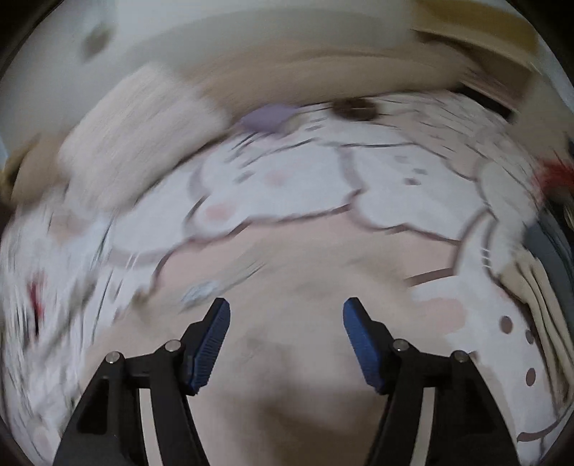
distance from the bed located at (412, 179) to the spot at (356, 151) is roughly 12.1 centimetres
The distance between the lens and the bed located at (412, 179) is 30.7 centimetres.
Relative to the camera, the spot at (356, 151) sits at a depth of 37.3 centimetres.
